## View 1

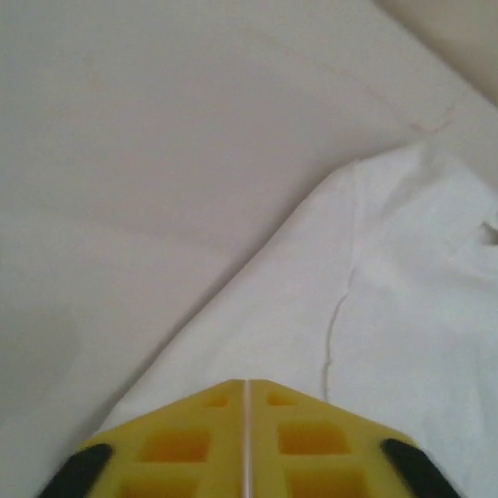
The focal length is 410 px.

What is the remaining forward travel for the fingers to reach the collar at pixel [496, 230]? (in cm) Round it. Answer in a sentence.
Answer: The forward distance from the fingertips along the tool axis to the collar at pixel [496, 230] is 26cm.
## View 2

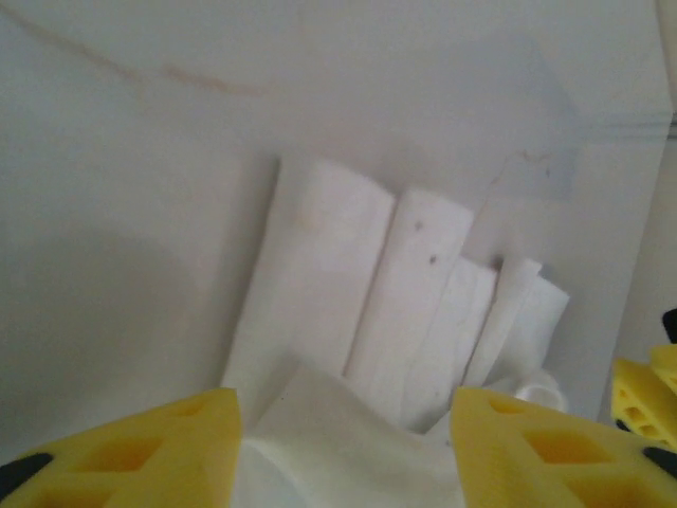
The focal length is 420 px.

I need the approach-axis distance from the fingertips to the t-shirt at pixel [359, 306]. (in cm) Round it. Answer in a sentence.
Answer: The approach-axis offset between the TCP and the t-shirt at pixel [359, 306] is 6cm.
